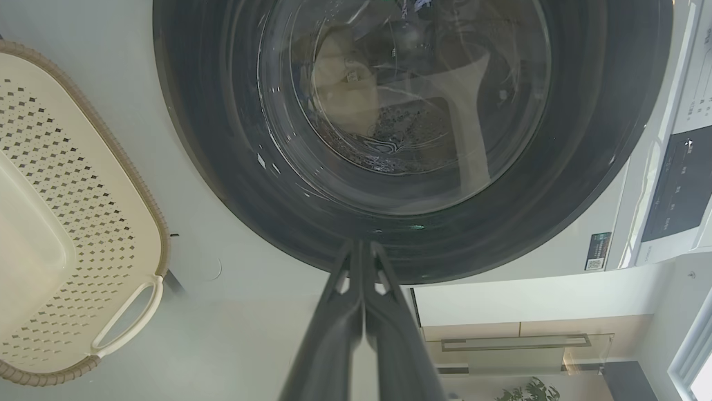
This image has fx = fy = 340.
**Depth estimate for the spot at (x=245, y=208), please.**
Around 15in

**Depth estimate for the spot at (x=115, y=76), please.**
Around 14in

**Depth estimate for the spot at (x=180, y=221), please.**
Around 18in

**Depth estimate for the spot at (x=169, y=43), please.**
Around 12in

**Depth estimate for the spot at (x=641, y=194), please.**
Around 15in

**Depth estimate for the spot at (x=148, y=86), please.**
Around 14in

